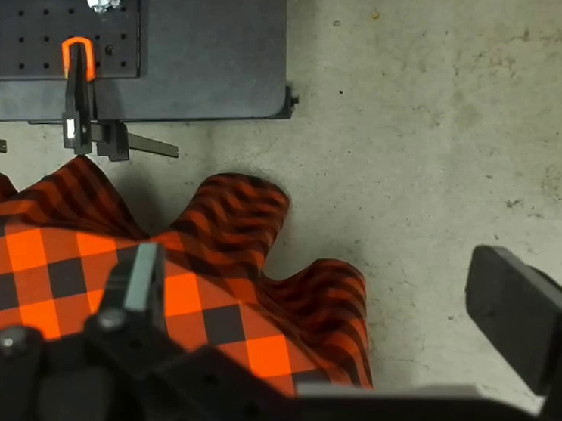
Comparing how far the point at (527, 275) and the point at (246, 46) are from the camera, the farther is the point at (246, 46).
The distance from the camera to the point at (222, 342) is 0.586 meters.
The z-distance from the camera to the point at (541, 103) is 1.299 meters.
The estimated depth of the point at (306, 359) from the camera is 0.586 meters.
The distance from the camera to the point at (88, 7) is 0.504 meters.
The distance from the camera to the point at (545, 23) is 1.289 meters.
